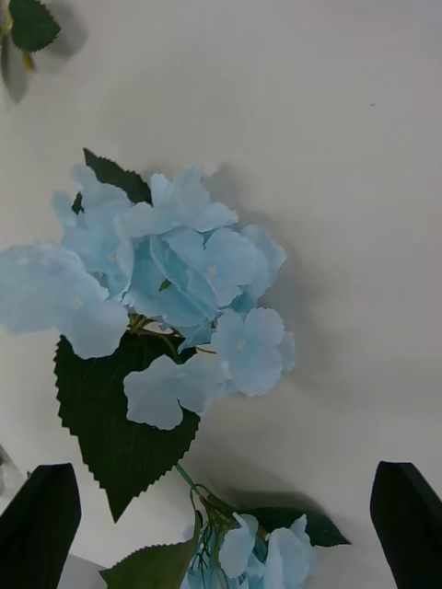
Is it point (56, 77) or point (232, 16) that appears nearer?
point (232, 16)

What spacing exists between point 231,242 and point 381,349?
103 millimetres

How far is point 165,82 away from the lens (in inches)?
7.80

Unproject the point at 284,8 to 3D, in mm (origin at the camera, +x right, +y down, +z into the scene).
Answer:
(30, -126, 156)

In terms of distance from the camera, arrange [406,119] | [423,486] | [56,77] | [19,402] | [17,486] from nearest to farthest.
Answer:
[423,486]
[406,119]
[56,77]
[19,402]
[17,486]

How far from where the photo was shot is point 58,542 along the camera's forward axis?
3.52 inches

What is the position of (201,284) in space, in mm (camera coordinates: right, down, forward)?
(-8, -5, 180)

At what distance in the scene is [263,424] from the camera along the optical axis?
0.274 metres

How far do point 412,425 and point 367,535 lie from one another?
4.66 inches

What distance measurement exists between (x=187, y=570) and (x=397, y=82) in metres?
0.382

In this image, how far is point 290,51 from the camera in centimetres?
16.2

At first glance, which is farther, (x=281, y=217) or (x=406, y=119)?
(x=281, y=217)

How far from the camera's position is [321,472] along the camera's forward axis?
26.5cm

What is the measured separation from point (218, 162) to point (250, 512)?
0.832ft

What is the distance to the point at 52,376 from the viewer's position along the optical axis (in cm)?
42.0

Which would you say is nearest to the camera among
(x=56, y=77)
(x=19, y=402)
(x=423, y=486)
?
(x=423, y=486)

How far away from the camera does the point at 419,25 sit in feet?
0.451

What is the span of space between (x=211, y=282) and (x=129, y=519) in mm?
451

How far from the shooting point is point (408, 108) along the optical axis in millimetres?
150

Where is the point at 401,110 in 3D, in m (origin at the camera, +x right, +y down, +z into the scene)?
(0.078, -0.078, 0.151)

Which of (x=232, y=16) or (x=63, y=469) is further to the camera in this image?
(x=232, y=16)

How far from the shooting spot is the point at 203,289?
0.593 ft

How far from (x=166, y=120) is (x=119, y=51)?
0.046m
